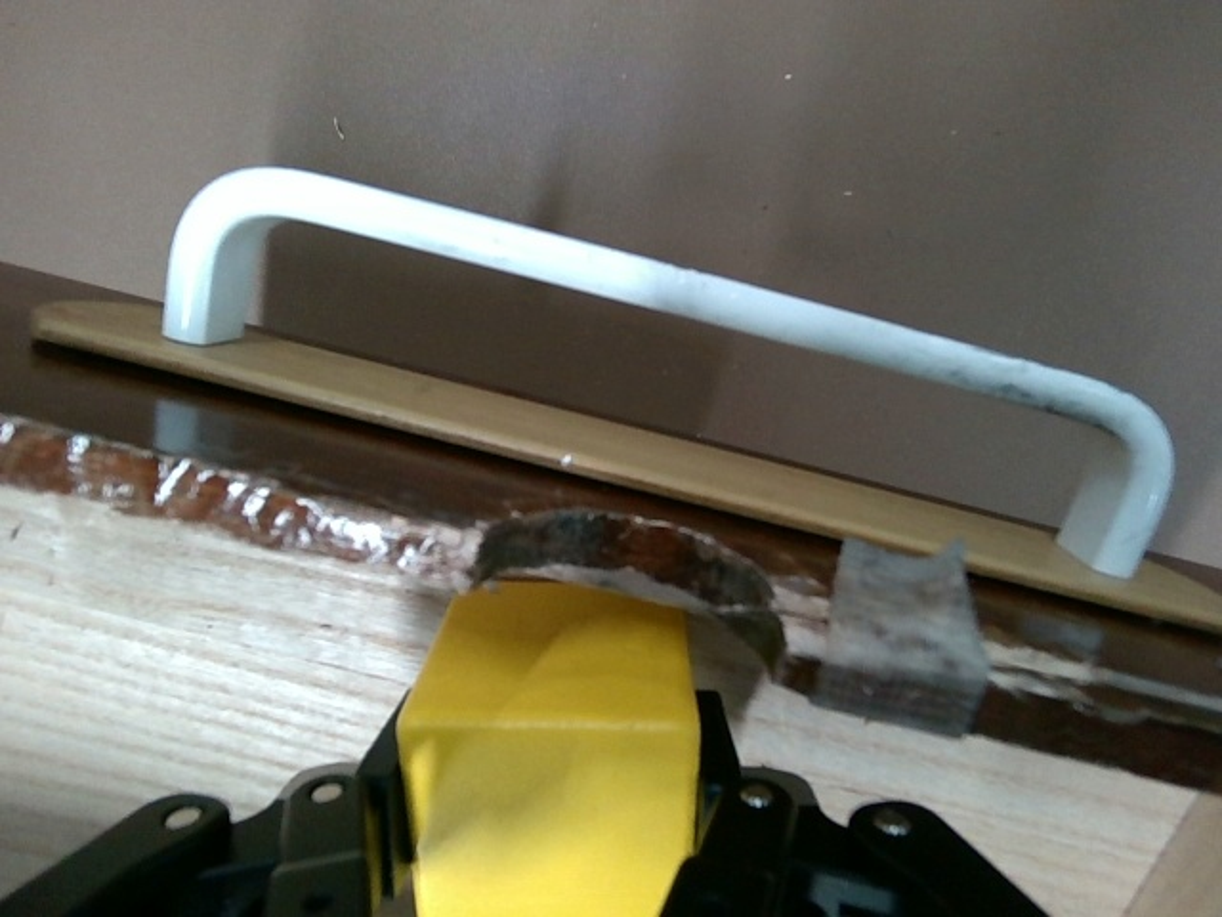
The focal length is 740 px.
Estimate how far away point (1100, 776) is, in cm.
17.7
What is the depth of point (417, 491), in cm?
9.6
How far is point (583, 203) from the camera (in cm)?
25.4
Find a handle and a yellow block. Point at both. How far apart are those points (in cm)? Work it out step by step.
Handle: at (1114, 516), depth ≈ 12.3 cm
Yellow block: at (548, 725), depth ≈ 11.9 cm
Difference across the image ≈ 10.0 cm
Depth difference = 12.3 - 11.9 = 0.4 cm
Total distance = sqrt(difference across the image^2 + depth difference^2) = sqrt(10.0^2 + 0.4^2) = 10.0 cm
